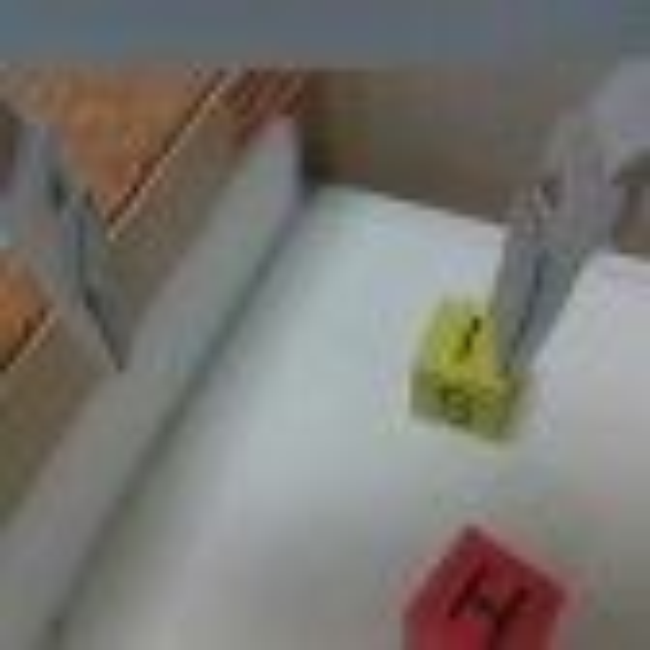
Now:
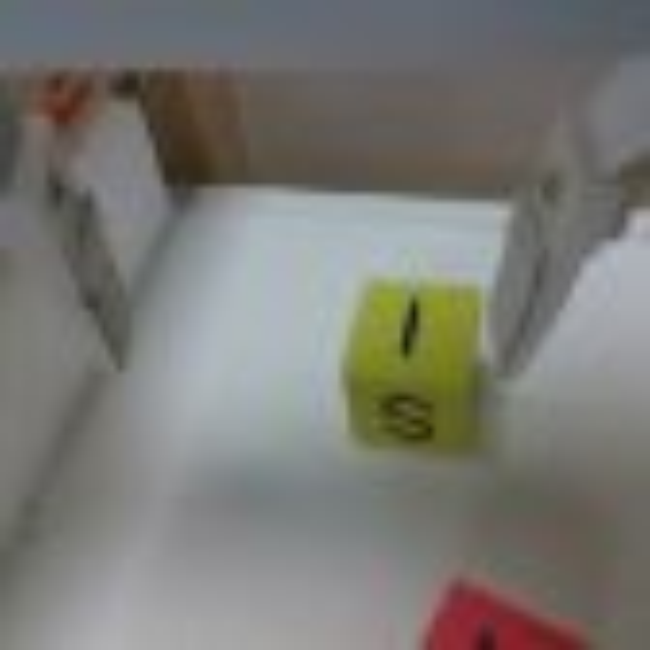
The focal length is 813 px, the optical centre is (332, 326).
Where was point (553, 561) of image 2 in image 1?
[545, 530]
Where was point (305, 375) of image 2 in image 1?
[383, 357]
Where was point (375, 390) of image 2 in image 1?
[432, 381]
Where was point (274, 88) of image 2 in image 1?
[397, 105]
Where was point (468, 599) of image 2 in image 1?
[472, 541]
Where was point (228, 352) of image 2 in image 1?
[326, 328]
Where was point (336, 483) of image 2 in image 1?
[393, 444]
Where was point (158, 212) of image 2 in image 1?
[288, 205]
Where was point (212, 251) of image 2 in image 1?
[325, 243]
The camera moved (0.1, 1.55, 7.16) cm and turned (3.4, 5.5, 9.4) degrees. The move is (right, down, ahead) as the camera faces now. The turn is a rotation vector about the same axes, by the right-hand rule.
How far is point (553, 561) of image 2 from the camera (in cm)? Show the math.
Match in image 1: (545, 530)
Lens distortion: small
With the camera's turn undone = (545, 530) rotated by (-3.4, -5.5, -9.4) degrees = (500, 546)
Parallax in x = 500 - 553 = -53 px
Pixels from centre = 500 - 332 = 168 px
Depth = (focal length · move right - pixels from centre · move ahead) / parallax = (813 · 0.1 - 168 · 7.16) / (-53) = (81.3 - 1202.88) / (-53) = -1121.58 / (-53) = 21.2 cm
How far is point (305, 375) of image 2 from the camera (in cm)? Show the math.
Match in image 1: (383, 357)
Lens distortion: small
With the camera's turn undone = (383, 357) rotated by (-3.4, -5.5, -9.4) degrees = (314, 403)
Parallax in y = 403 - 375 = 28 px
Pixels from centre = 403 - 326 = 77 px
Depth = (focal length · move down - pixels from centre · move ahead) / parallax = (813 · 1.55 - 77 · 7.16) / 28 = (1260.15 - 551.32) / 28 = 708.83 / 28 = 25.3 cm
